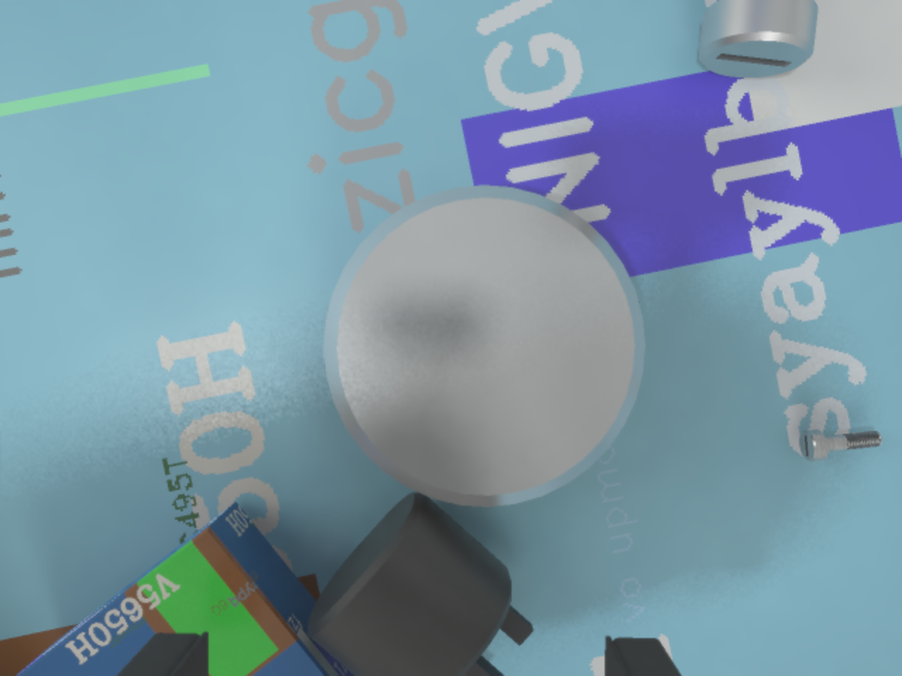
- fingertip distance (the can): 8.0 centimeters.
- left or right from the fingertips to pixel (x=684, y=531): Right.
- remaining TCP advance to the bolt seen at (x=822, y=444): 4.4 centimeters.
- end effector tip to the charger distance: 1.5 centimeters.
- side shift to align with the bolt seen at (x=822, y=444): Right: 12.2 centimeters.
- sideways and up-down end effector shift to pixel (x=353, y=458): Left: 2.0 centimeters, then up: 4.0 centimeters.
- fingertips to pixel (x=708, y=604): 10.5 centimeters.
